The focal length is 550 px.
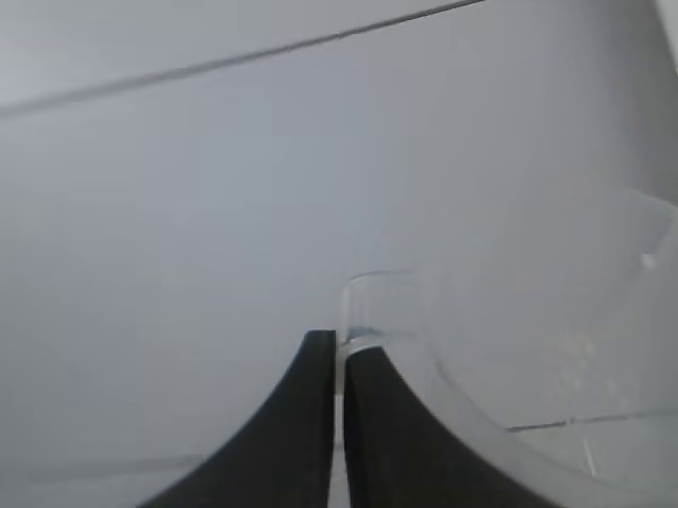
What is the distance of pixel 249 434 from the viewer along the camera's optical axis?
79 millimetres

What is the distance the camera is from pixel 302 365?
0.102 m

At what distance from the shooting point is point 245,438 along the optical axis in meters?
0.077

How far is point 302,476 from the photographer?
0.218 feet

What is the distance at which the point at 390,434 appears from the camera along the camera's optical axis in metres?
0.078

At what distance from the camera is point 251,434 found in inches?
3.10

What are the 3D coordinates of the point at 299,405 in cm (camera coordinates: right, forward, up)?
(-0.7, 8.6, -2.6)

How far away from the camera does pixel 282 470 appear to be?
0.223 ft

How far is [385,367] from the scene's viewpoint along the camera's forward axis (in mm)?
101

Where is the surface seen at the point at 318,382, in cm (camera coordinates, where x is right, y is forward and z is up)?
(-0.5, 9.5, -2.5)

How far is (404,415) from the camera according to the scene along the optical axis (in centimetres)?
8.4
